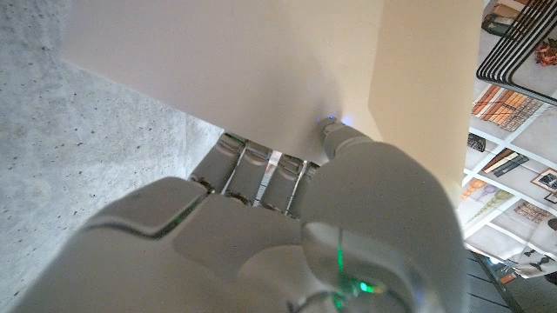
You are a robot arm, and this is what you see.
Which one is farther, camera-wise: pixel x=217, y=70 or pixel x=492, y=292?
Answer: pixel x=492, y=292
how far away is pixel x=485, y=70 from the camera in this shot
(Unit: centimetres)
Answer: 32.4 centimetres
Quick one: pixel x=386, y=41 or pixel x=203, y=56, which is farther out from the camera?
Answer: pixel x=386, y=41
Tell me: pixel x=352, y=63 or pixel x=59, y=69, which is nearer the camera?
Answer: pixel x=352, y=63
